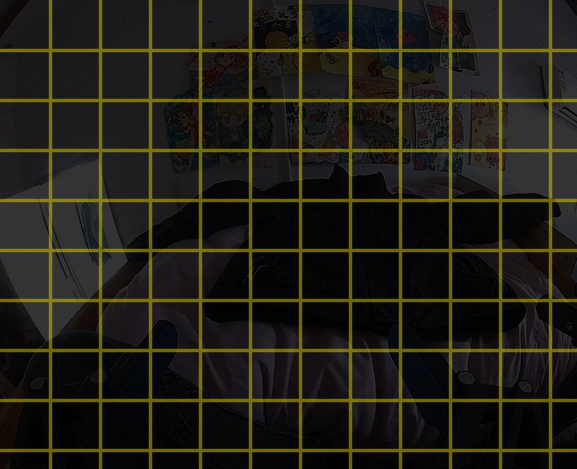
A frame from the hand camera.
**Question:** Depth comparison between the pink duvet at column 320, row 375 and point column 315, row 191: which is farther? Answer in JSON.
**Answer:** {"result": "point column 315, row 191"}

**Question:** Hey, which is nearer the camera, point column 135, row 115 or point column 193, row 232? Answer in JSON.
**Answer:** {"result": "point column 193, row 232"}

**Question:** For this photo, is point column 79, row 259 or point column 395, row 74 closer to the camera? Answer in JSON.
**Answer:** {"result": "point column 395, row 74"}

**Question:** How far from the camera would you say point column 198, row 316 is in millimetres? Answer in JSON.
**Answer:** {"result_mm": 316}

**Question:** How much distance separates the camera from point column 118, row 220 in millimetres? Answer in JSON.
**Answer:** {"result_mm": 1283}

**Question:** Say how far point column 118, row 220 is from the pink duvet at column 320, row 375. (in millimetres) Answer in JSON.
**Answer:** {"result_mm": 1510}

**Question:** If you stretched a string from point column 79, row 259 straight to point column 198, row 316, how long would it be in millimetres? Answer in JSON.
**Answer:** {"result_mm": 1884}

